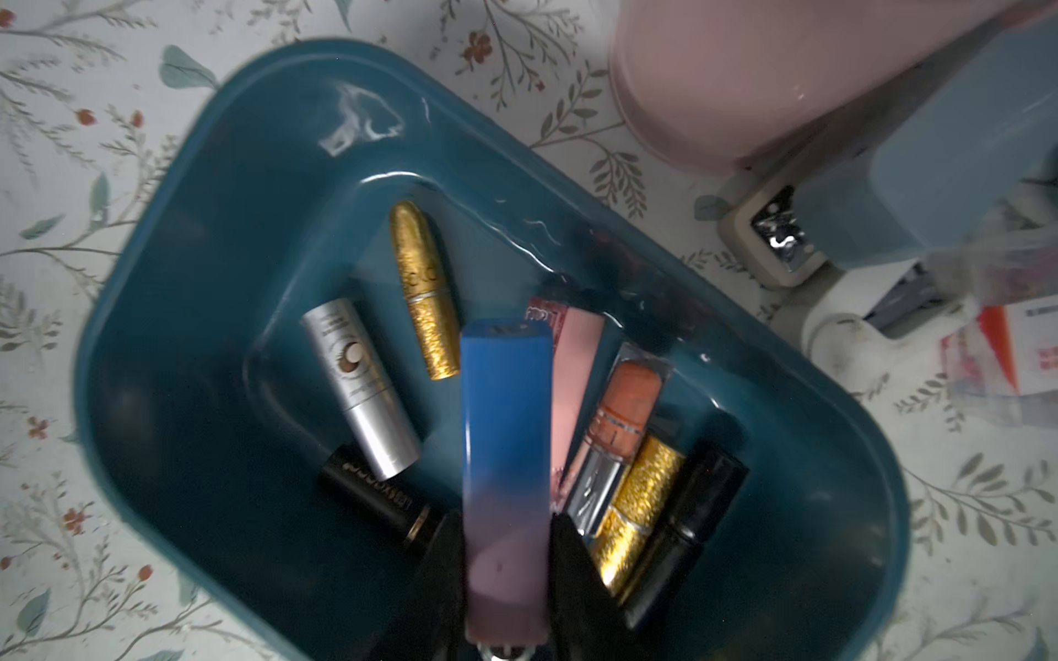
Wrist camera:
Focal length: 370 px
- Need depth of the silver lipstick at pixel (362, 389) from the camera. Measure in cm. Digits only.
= 15.8
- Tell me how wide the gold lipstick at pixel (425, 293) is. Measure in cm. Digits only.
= 2.0
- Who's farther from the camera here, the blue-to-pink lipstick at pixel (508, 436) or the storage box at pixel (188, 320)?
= storage box
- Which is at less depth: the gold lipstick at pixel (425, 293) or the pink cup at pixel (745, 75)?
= pink cup
